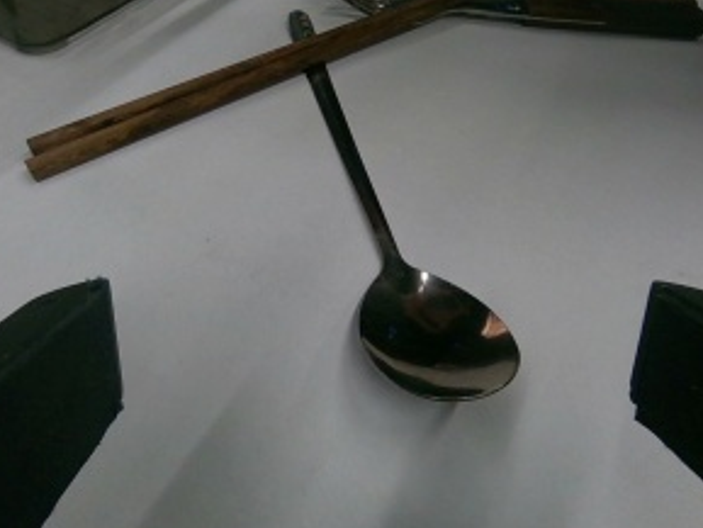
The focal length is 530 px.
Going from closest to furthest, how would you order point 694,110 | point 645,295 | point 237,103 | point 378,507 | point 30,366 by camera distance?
point 30,366 → point 378,507 → point 645,295 → point 237,103 → point 694,110

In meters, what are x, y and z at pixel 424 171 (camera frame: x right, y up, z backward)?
(0.025, 0.032, -0.182)

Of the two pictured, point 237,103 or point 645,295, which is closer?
point 645,295

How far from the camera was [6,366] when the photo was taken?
60 millimetres

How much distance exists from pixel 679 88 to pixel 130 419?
0.258 m

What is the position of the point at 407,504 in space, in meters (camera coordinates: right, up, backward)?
(0.012, -0.053, -0.117)

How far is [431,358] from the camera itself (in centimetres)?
12.3

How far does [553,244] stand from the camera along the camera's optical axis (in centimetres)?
17.1

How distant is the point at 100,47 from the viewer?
0.197 m

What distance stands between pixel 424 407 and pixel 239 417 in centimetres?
4.5

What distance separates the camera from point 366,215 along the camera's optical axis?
166mm

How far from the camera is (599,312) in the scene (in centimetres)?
15.7

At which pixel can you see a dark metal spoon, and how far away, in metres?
[441, 336], 0.128 metres

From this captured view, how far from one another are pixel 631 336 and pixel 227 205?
4.89 inches

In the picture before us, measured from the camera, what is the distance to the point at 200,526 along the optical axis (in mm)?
107

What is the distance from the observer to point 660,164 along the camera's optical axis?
0.205 meters

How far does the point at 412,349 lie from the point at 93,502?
7.7 cm

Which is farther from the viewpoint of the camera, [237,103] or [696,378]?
[237,103]
